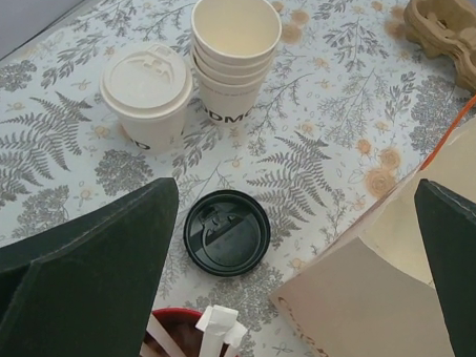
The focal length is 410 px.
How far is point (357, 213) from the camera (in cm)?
51.1
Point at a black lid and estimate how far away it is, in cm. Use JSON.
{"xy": [228, 230], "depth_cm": 45.0}
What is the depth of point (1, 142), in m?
0.46
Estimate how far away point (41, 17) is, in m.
0.54
